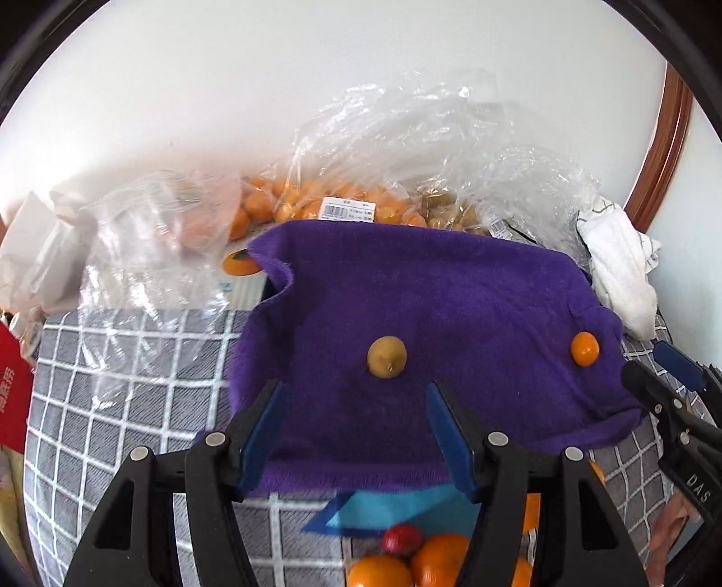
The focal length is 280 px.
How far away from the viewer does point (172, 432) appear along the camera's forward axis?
0.148 m

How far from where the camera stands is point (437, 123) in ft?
0.847

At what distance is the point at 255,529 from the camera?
119mm

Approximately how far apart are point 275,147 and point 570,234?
0.435 meters

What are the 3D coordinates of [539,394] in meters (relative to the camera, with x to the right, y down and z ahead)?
(0.149, 0.066, 0.184)

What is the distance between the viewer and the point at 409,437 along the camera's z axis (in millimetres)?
162

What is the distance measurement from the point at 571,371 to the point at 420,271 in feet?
0.583

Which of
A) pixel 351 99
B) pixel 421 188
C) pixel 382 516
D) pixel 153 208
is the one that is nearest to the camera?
pixel 382 516

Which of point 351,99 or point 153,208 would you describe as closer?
point 153,208

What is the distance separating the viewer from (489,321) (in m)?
0.226

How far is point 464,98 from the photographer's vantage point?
9.68 inches

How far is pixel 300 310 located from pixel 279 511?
0.143m

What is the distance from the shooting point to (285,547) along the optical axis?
0.116 metres

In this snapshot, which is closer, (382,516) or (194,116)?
(382,516)

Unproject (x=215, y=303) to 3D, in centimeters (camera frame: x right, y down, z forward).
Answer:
(-9.9, -0.7, 17.7)

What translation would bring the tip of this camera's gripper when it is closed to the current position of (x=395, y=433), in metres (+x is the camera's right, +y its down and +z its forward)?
(0.025, 0.041, 0.032)

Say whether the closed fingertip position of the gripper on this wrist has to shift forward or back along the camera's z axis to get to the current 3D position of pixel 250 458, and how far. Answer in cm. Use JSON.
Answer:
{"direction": "back", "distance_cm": 6.1}

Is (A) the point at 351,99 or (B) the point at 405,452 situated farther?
(A) the point at 351,99

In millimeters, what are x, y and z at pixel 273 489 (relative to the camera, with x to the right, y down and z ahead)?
(-41, 86, 112)

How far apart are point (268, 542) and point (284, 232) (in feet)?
0.757

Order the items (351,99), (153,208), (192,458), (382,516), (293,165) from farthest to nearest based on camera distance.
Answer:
(293,165), (351,99), (153,208), (382,516), (192,458)

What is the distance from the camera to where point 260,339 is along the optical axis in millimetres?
162

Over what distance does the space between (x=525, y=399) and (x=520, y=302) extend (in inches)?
4.15

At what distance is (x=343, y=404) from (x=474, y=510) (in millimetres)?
116

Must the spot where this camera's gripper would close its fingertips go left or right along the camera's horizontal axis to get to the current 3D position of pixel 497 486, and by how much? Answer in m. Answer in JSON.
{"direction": "right", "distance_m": 0.036}

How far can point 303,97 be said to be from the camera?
24.9 centimetres

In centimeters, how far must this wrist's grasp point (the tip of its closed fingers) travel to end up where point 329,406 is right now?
5.0
